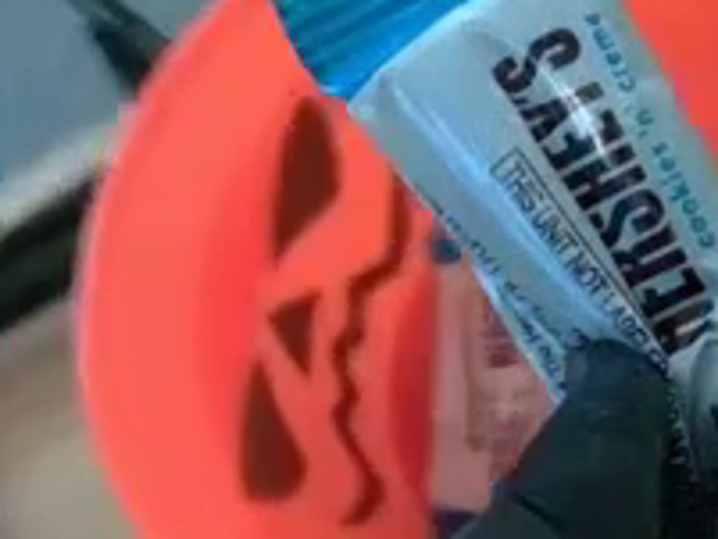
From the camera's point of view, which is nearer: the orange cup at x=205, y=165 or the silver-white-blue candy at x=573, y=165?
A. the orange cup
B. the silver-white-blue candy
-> B
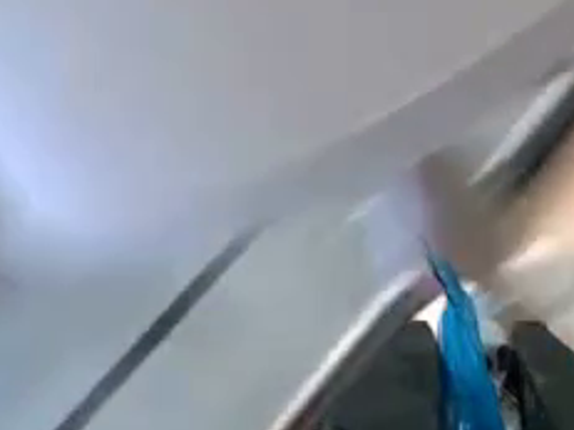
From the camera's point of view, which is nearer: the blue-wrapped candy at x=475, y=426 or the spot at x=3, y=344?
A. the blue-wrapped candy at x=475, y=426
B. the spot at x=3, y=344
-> A
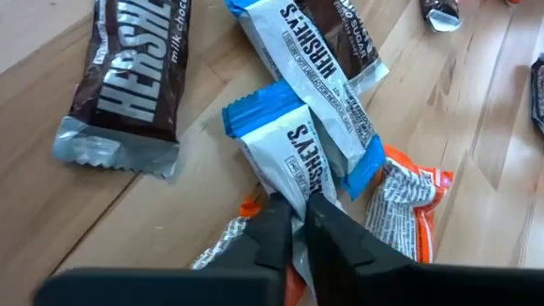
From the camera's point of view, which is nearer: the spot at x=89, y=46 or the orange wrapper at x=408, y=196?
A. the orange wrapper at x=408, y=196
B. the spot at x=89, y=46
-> B
